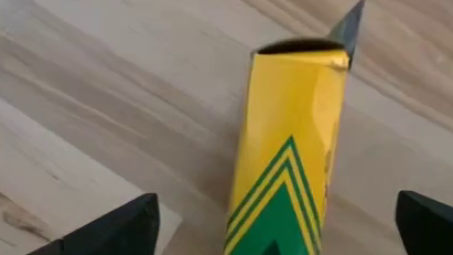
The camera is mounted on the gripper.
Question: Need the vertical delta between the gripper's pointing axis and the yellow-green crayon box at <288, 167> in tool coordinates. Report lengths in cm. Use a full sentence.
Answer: The up/down move of the end effector in its own frame that lines it up with the yellow-green crayon box at <288, 167> is 2.0 cm up.

